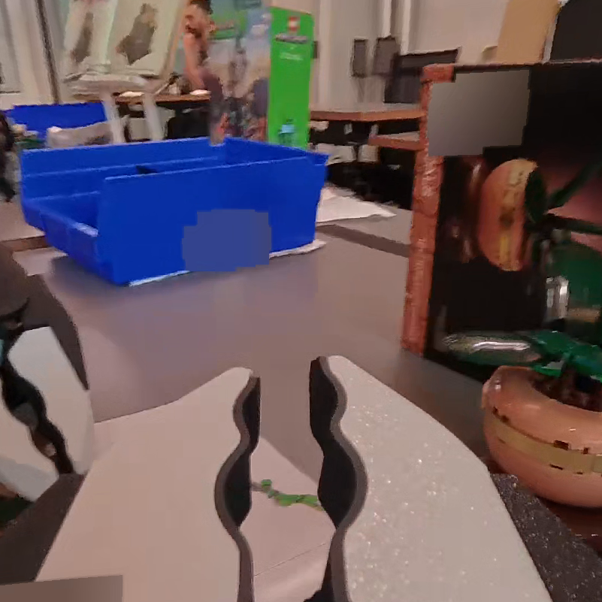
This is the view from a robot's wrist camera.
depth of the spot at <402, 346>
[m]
0.472 m, roughly.
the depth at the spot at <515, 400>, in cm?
24.3 cm from the camera.
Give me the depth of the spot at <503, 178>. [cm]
Depth: 38.0 cm.
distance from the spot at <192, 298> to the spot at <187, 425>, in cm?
I'd say 49.9 cm.
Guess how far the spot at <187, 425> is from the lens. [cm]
Estimated at 10.2 cm.
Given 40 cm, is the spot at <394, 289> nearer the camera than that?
No
